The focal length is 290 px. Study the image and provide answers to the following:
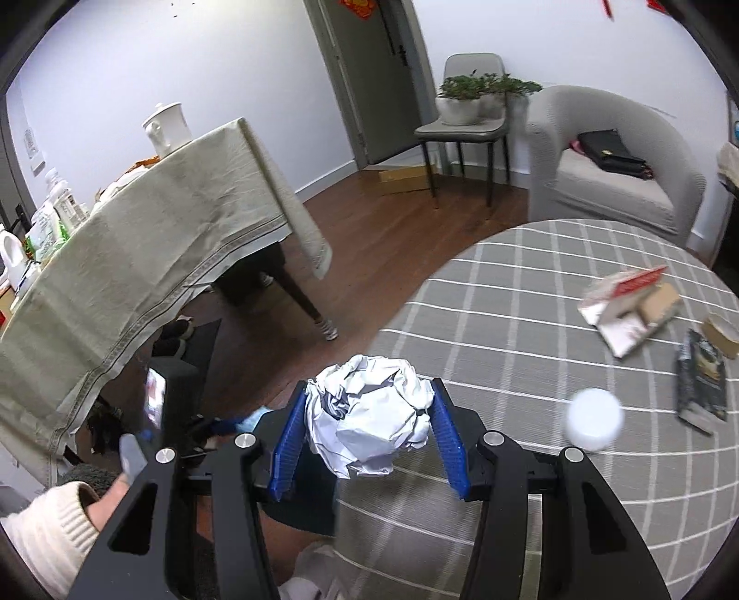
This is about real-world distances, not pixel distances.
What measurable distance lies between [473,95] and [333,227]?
1013mm

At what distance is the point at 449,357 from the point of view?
0.192 meters

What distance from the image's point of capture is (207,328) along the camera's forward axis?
118.8 centimetres

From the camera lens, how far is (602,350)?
0.156 meters

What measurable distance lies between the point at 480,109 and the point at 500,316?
137.9 cm

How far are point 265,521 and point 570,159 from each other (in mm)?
1561

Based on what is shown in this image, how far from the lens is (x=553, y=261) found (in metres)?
0.229

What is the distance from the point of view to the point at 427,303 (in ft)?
0.763

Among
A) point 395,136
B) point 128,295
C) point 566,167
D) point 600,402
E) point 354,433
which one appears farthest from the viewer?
point 395,136

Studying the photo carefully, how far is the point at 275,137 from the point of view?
160.6 centimetres

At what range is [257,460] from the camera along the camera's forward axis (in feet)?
0.225

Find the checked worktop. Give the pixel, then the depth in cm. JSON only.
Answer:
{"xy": [508, 299], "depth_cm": 21.5}

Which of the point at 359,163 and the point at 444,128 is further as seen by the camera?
the point at 359,163

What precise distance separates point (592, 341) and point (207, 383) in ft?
3.756

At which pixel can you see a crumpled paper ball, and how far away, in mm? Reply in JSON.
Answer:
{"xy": [369, 415], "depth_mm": 97}

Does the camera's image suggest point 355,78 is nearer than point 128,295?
No

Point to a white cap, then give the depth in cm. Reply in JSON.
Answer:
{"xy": [593, 417], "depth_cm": 11.6}

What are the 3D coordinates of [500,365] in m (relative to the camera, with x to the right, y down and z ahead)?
(0.090, 0.037, 0.177)

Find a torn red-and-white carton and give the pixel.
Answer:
(628, 309)

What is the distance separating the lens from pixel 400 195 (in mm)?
1623

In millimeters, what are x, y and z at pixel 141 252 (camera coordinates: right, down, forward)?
(-430, -111, 399)
